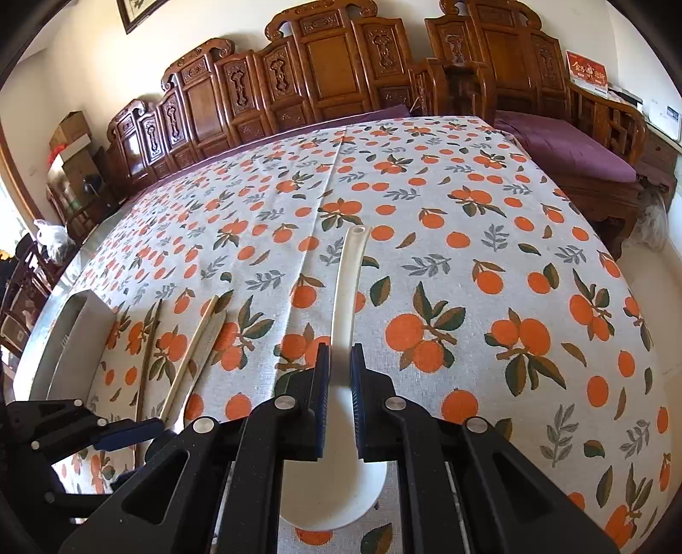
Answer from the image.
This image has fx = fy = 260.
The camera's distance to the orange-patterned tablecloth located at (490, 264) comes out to 18 centimetres.
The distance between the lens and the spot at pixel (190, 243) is 31 centimetres.
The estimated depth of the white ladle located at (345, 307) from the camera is 13 centimetres.
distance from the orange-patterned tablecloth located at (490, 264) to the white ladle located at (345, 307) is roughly 13 centimetres
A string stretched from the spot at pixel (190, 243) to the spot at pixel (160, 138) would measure 149 centimetres.
